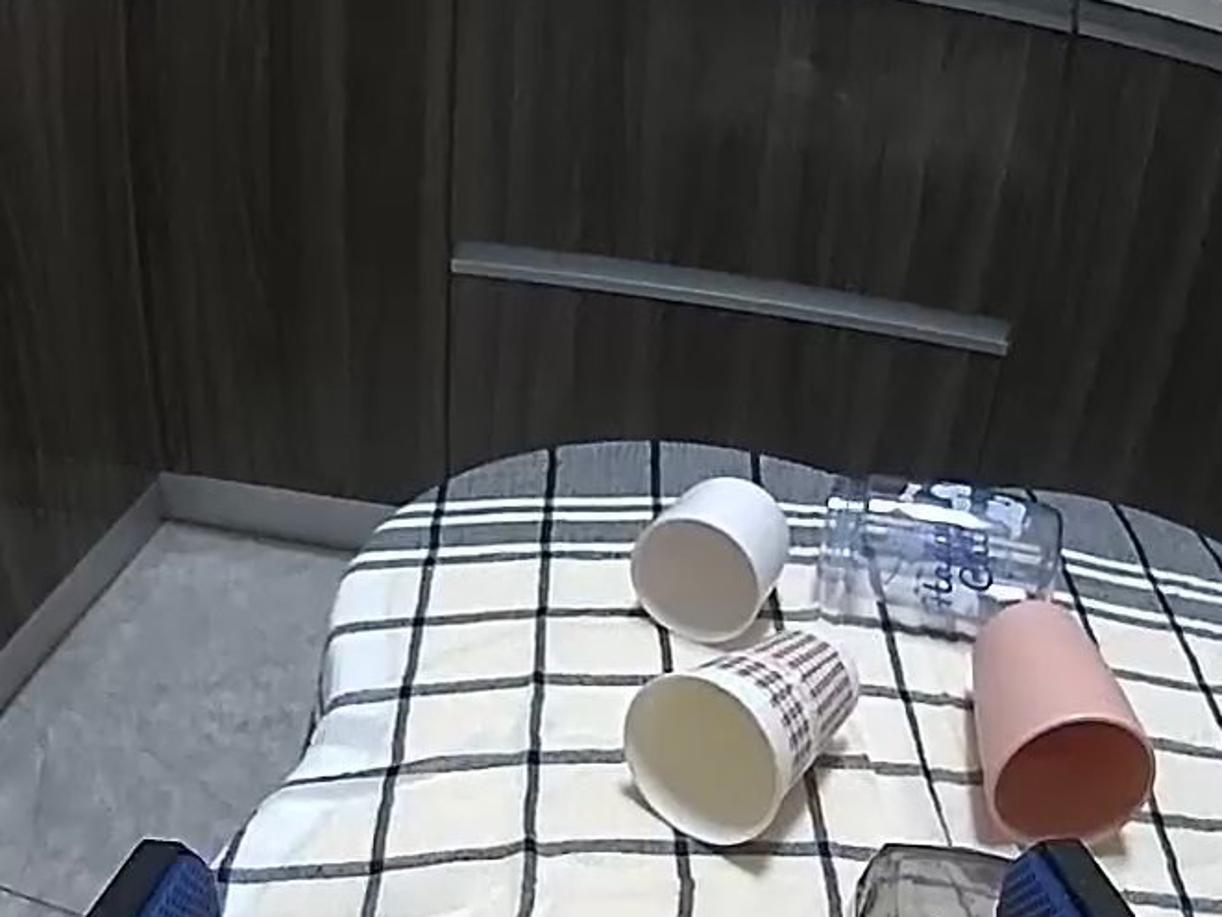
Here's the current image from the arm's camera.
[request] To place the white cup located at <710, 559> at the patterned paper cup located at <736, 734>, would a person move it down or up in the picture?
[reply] down
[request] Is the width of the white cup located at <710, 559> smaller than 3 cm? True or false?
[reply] false
